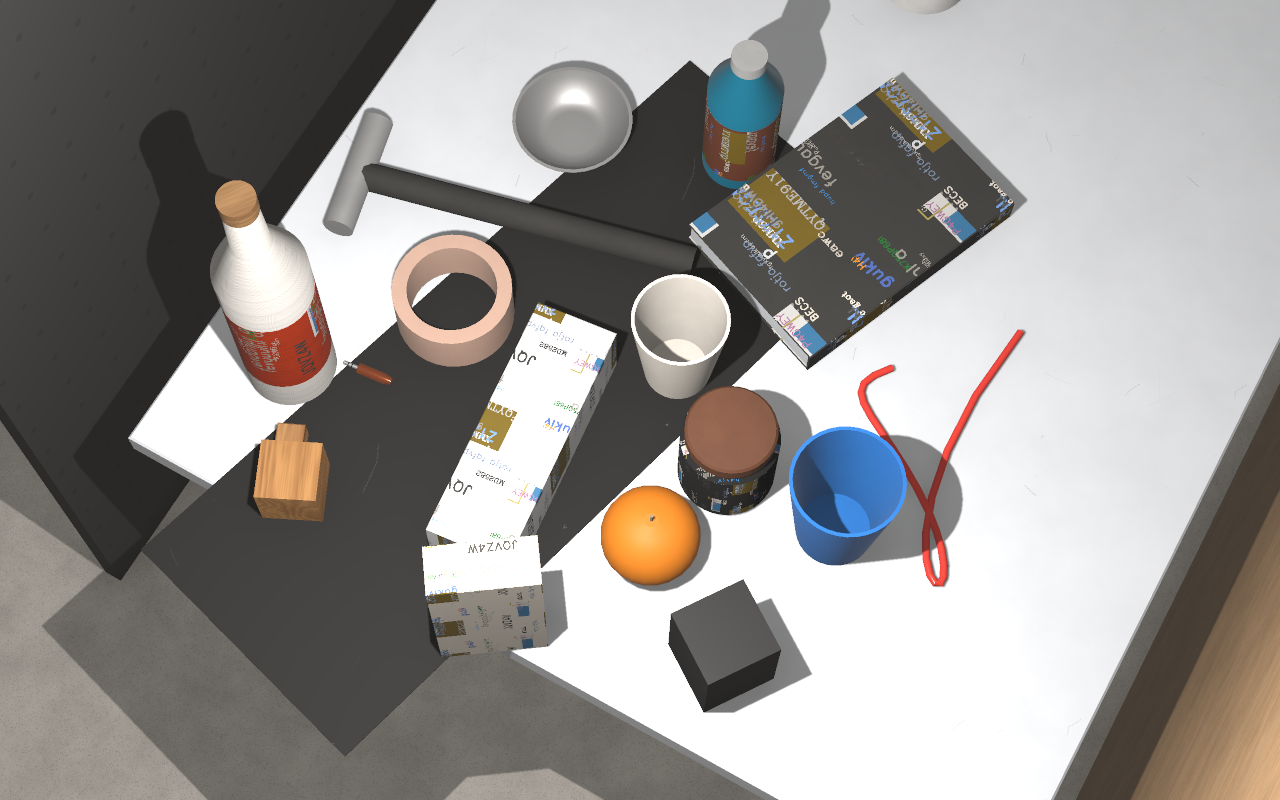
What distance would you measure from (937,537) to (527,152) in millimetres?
485

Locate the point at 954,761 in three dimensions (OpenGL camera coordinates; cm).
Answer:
(24.9, -28.6, -173.5)

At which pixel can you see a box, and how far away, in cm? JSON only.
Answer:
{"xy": [527, 431], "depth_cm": 176.6}

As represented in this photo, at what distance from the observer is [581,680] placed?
5.763 feet

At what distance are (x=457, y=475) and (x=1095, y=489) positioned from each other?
53.0cm

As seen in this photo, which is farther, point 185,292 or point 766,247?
point 185,292

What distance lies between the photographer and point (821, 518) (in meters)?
1.807

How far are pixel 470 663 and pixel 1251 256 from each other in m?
0.952

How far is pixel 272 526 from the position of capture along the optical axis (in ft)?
5.910

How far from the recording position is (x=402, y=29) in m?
2.389

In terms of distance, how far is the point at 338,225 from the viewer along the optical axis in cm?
188.5

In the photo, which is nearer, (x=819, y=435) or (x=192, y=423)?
(x=819, y=435)

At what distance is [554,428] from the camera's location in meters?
1.767

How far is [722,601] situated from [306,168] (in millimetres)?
859

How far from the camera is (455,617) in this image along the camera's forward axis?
1664 mm

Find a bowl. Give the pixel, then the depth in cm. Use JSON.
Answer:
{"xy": [572, 119], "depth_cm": 194.5}

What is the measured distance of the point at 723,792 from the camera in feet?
7.647

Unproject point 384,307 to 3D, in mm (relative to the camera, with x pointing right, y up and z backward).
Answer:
(-219, 79, -1879)

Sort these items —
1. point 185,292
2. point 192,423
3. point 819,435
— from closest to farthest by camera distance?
point 819,435
point 192,423
point 185,292
